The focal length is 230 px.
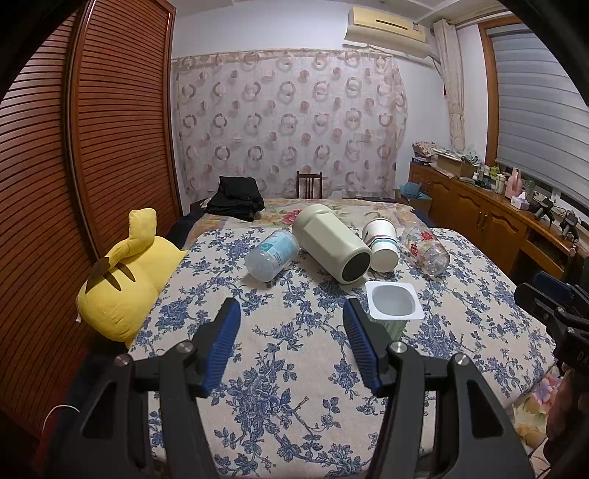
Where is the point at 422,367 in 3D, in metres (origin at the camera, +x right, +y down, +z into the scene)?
(0.045, 0.042, 0.060)

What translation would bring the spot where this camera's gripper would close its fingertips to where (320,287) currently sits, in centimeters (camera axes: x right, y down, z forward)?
(4.2, 2.9, 20.6)

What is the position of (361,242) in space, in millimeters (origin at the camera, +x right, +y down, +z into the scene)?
(100, -4, 321)

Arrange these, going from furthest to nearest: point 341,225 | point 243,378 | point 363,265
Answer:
point 341,225 → point 363,265 → point 243,378

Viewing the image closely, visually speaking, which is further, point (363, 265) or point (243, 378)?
point (363, 265)

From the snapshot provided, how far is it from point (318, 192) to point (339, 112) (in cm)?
82.4

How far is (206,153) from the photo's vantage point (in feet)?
6.339

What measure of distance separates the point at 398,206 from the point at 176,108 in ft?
7.044

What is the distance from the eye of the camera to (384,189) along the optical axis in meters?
2.122

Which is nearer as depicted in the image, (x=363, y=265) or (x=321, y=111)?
(x=363, y=265)

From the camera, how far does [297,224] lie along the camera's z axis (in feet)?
1.270

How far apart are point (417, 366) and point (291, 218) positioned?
1211 millimetres

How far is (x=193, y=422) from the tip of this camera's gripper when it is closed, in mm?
93

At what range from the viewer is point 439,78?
1.526m

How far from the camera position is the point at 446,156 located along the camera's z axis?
143.1 cm

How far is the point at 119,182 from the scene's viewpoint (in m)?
0.675

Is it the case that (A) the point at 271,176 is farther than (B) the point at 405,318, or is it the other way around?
(A) the point at 271,176

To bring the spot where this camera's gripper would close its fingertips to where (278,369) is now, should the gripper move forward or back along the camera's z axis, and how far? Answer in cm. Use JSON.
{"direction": "forward", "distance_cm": 8.4}

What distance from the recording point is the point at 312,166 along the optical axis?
6.742ft

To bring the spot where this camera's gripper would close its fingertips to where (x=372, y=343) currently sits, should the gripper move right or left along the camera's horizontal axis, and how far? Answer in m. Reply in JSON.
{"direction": "right", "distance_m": 0.031}

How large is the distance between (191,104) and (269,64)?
0.817m

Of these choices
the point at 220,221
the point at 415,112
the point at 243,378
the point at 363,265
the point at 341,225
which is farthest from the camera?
the point at 415,112

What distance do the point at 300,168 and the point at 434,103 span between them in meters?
1.648

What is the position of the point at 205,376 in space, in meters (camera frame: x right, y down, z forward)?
(-0.030, 0.045, 0.064)

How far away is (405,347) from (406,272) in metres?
0.331

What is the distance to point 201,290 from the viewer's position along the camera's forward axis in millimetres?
325

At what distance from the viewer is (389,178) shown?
6.780 feet
